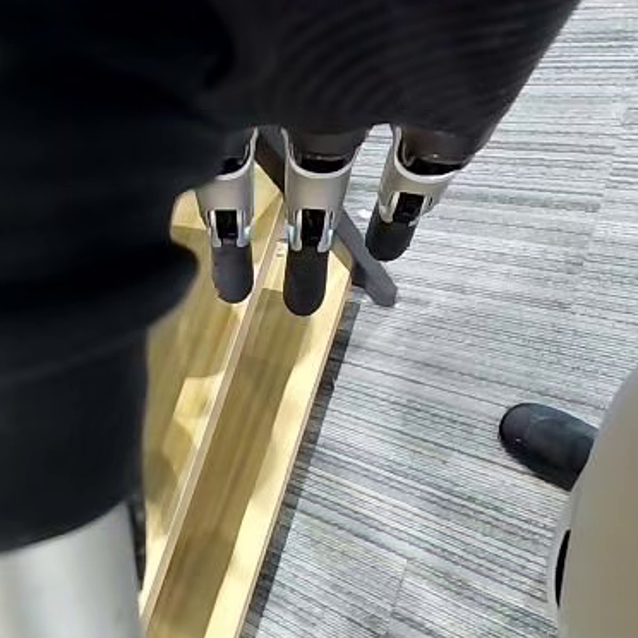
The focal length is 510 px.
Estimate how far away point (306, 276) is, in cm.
17.0
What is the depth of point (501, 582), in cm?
48.8
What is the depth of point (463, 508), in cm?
51.5
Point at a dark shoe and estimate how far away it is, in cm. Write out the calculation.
Location: (544, 438)
Endpoints: (530, 469), (559, 410)
Span in pixels = √((559 − 530)² + (469 − 410)²) = 66 px
Actual span ≈ 6.2 cm
Distance = focal length × actual span / span in pixels = 510 × 6.2 / 66 = 47.9 cm
